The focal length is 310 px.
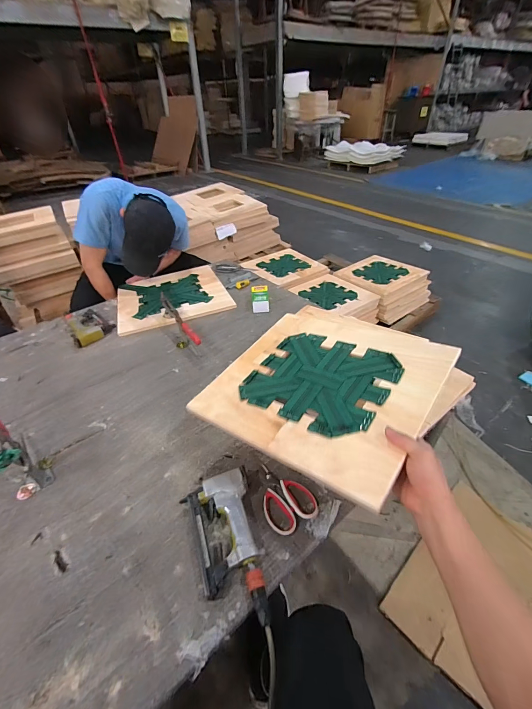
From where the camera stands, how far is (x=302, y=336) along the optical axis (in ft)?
2.60

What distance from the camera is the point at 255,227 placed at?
2.47 metres

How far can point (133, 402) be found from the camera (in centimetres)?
87.3

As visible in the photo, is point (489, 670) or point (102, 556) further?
point (102, 556)

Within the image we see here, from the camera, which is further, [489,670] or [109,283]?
[109,283]

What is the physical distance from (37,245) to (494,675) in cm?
232.4

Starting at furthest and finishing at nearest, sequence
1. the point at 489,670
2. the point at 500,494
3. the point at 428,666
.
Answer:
the point at 500,494 > the point at 428,666 > the point at 489,670

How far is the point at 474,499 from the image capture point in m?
1.15

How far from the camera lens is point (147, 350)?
104.7 cm

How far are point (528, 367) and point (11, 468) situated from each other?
7.167 ft

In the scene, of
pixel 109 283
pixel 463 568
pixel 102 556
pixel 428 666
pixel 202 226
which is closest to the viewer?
pixel 463 568

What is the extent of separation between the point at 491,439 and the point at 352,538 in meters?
0.77

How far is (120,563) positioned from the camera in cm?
56.5

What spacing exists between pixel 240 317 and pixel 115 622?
0.89m

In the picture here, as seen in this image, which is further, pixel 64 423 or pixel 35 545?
pixel 64 423

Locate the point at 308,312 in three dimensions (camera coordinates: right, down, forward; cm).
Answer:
(14.8, -14.4, 108.5)

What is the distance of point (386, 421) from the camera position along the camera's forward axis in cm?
54.0

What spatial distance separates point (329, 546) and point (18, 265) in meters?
2.11

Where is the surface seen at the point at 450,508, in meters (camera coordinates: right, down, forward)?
(0.252, 0.211, 0.430)

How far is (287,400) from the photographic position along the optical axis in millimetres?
621

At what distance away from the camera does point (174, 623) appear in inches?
19.56

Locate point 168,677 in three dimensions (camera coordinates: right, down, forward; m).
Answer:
(-0.141, 0.467, 0.453)

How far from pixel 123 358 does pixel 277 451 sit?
70.7 cm
